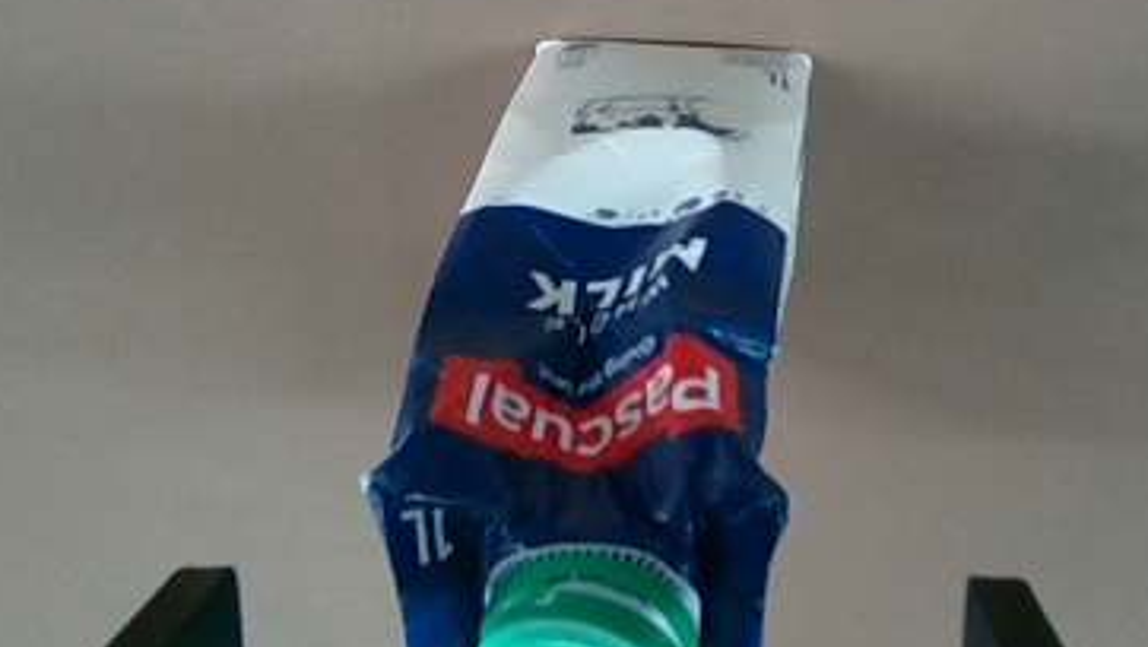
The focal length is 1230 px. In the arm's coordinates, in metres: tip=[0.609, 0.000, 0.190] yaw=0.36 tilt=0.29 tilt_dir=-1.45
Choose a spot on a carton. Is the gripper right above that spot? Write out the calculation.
Carton: at (610, 379)
Spot straight below the gripper: (615, 607)
Offset right in the image ≈ -0.006 m
Offset up in the image ≈ 0.011 m
Image right, in the arm's axes = (cos(yaw), sin(yaw)) = (cos(0.36), sin(0.36)) = (0.936, 0.352)
Image up, in the arm's axes = (-sin(yaw), cos(yaw)) = (-0.352, 0.936)
Move = offset right × image right + offset up × image up = -0.006 × (0.936, 0.352) + 0.011 × (-0.352, 0.936) = (-0.009, 0.008) m
New position = tip + move = (0.609, 0.000) + (-0.009, 0.008) = (0.600, 0.008) m
Length of the move = √((-0.009)² + 0.008²) = 0.012 m
Lined up (within 0.02 m)? 0.012 < 0.02, so yes
